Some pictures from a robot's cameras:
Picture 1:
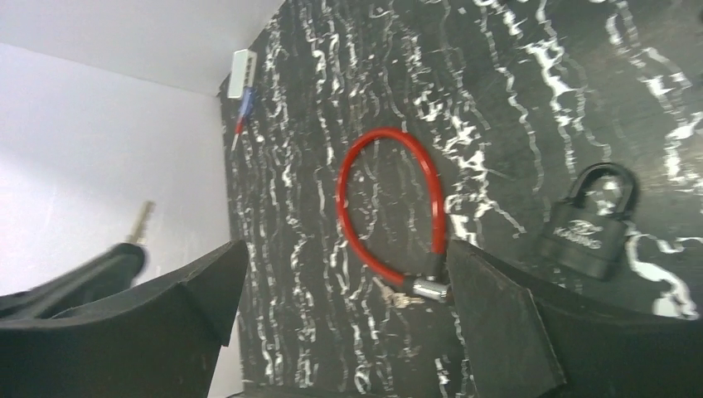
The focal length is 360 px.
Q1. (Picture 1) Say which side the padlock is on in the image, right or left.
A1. right

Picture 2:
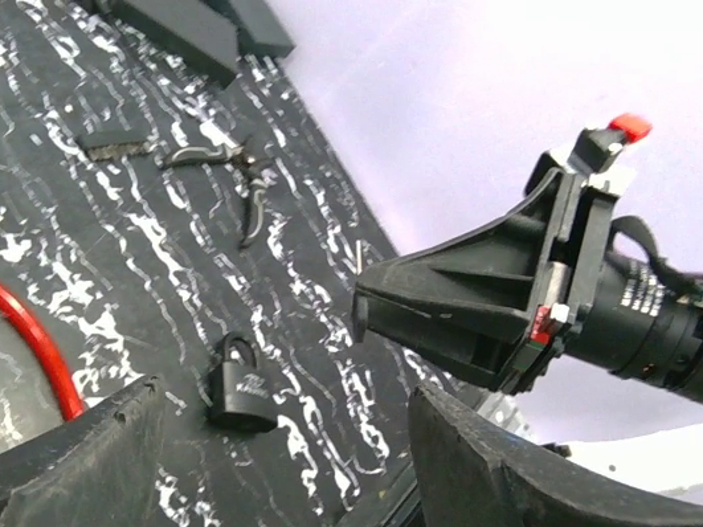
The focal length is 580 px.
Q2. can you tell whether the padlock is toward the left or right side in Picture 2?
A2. left

